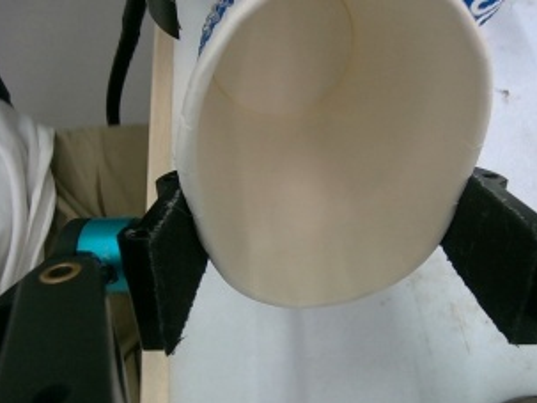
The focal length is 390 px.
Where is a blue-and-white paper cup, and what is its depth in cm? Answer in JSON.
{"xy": [339, 98], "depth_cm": 14.8}
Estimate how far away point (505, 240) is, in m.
0.085
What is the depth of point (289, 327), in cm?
21.5
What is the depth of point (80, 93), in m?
1.054
